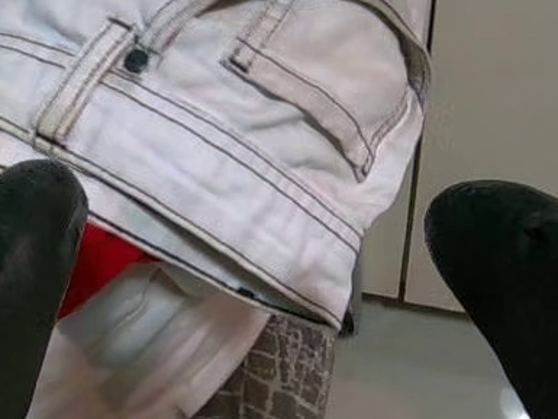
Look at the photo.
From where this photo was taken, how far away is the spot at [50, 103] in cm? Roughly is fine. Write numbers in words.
Eighteen centimetres.

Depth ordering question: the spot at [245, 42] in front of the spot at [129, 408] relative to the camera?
Yep.

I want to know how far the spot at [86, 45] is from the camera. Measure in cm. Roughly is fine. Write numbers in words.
Nineteen centimetres.

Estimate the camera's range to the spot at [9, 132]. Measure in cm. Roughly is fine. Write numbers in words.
Eighteen centimetres.

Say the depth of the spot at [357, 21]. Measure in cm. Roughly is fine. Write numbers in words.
Twenty-one centimetres.

